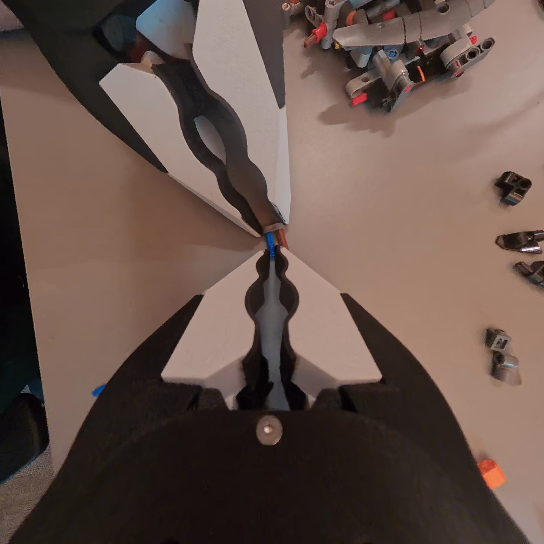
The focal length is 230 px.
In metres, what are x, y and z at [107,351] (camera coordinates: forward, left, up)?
(0.160, 0.115, -0.056)

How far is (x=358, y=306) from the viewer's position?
0.089 meters

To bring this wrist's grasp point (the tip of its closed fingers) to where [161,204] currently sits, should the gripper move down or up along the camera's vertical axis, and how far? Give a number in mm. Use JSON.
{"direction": "up", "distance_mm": 34}

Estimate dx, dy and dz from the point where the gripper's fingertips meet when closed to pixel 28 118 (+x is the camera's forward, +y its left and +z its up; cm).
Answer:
(3.1, 19.7, 10.9)

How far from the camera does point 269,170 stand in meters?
0.119

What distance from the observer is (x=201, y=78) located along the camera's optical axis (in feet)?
0.306

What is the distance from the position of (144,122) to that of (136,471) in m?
0.126

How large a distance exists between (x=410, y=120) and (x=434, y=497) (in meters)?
0.196

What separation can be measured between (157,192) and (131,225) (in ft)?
0.102

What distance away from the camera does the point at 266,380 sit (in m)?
0.149

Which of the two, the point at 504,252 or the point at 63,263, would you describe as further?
the point at 63,263

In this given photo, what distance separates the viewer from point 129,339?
0.524 ft

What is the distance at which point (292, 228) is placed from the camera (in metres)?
0.157

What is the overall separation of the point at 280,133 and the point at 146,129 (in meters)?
0.062

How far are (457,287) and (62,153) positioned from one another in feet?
0.984

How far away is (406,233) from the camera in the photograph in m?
0.150

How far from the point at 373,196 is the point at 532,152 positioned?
102mm

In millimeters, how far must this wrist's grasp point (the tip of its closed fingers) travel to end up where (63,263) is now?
156

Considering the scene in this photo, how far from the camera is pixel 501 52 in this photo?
0.506ft

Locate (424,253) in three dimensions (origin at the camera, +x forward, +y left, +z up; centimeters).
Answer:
(14.7, -9.8, 1.2)

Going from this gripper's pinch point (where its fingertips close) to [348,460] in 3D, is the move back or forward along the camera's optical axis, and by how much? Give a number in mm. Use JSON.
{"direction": "back", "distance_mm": 107}

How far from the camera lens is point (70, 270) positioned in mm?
169

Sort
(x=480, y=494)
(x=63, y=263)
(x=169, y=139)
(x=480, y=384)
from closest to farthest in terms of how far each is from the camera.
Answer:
(x=480, y=494) → (x=169, y=139) → (x=480, y=384) → (x=63, y=263)

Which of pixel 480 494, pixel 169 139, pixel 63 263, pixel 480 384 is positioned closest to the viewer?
pixel 480 494

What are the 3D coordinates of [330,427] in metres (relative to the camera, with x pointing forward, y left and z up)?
(0.050, -0.013, -0.034)

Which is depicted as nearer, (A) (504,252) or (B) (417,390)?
(B) (417,390)

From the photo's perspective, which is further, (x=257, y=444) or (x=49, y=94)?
(x=49, y=94)
